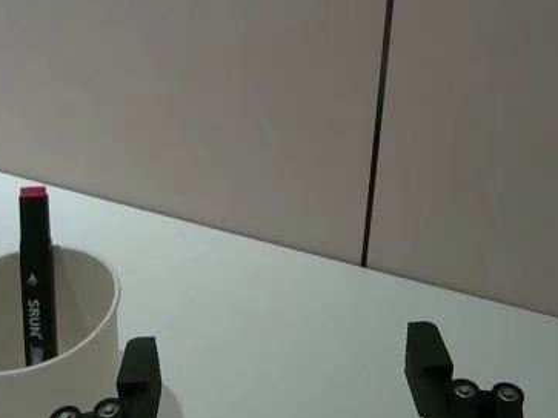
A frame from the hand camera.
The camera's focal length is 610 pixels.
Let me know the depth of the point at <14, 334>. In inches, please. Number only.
13.2
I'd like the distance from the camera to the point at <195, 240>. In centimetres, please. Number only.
51.1
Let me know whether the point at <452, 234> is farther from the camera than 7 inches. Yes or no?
Yes
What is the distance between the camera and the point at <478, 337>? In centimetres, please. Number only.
42.4
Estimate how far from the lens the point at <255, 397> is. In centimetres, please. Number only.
39.6
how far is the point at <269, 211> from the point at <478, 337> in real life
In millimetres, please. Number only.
181
